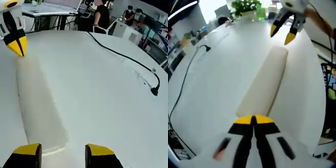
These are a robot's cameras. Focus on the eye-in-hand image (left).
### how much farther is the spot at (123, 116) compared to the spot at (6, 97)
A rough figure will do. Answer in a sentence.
The spot at (123, 116) is more remote from the camera than the spot at (6, 97) by 62 mm.

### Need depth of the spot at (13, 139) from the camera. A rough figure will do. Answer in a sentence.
Looking through the camera, the spot at (13, 139) is about 130 mm away.

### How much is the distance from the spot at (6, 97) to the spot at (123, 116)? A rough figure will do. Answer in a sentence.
Measured in 3D, the distance from the spot at (6, 97) to the spot at (123, 116) is 266 mm.

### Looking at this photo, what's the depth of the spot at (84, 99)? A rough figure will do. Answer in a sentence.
In this image, the depth of the spot at (84, 99) is roughly 240 mm.

